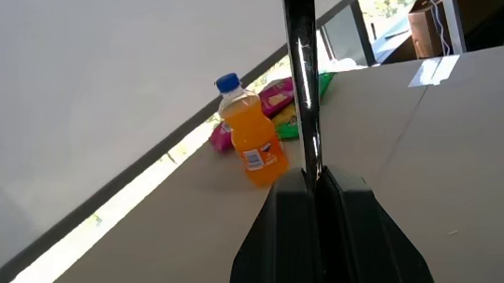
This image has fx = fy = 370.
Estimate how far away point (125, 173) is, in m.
0.82
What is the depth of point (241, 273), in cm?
6.6
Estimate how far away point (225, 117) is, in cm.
50.3
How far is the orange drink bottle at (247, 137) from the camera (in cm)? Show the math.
Physical span ~ 6.3 cm
Edge pixels: (233, 144), (274, 126)
Apparent span = sqrt((274 - 233)**2 + (144 - 126)**2) = 45 px
Distance from the camera = focal length * physical span / apparent span = 370 * 6.3 / 45 = 51.8 cm
